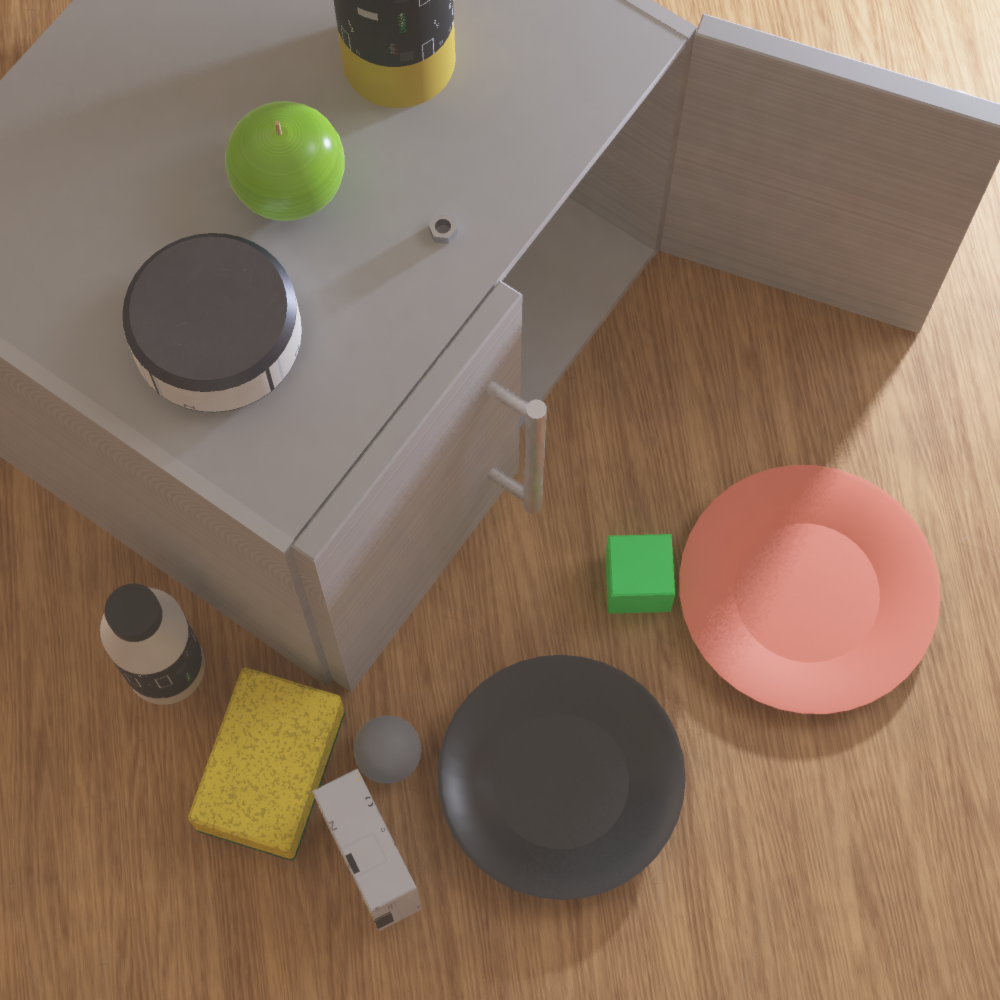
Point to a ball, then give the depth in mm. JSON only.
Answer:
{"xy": [387, 749], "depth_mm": 1170}

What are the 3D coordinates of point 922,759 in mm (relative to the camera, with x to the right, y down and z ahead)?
(252, 155, 1207)

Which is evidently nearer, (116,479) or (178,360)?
(178,360)

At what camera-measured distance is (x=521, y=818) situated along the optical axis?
1.191m

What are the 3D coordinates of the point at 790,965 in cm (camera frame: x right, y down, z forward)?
(16.7, 26.8, 116.7)

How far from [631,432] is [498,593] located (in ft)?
0.444

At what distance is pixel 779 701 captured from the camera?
120.4 centimetres

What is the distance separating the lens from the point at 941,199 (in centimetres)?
114.3

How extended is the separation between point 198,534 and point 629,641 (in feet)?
0.961

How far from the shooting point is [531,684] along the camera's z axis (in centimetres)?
120.8

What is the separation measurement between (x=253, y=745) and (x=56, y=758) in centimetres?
12.7

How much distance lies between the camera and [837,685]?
1.211m

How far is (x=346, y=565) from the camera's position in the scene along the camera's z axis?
103.6 centimetres

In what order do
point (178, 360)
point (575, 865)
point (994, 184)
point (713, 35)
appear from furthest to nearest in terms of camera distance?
point (994, 184) > point (575, 865) > point (713, 35) > point (178, 360)

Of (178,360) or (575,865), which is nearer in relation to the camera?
(178,360)

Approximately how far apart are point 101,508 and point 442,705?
0.769ft

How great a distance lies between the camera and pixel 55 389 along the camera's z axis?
1.009 meters

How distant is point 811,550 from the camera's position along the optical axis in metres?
1.247
